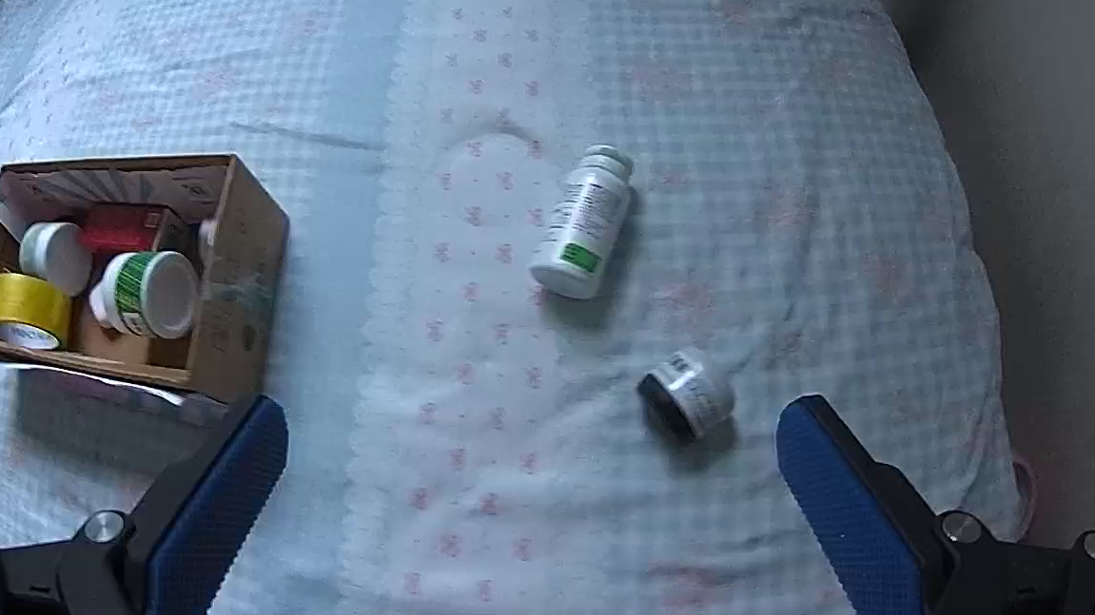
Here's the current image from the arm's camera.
### Does the white bottle come in wider than 3 centimeters? Yes or no?
yes

### What is the camera-frame offset (left/right, up/down, forward/back) of the white bottle at pixel x=571, y=257 relative to the pale blue checked cover at pixel x=491, y=600? Measure in cm.
5.1 centimeters right / 21.7 centimeters up / 5.5 centimeters forward

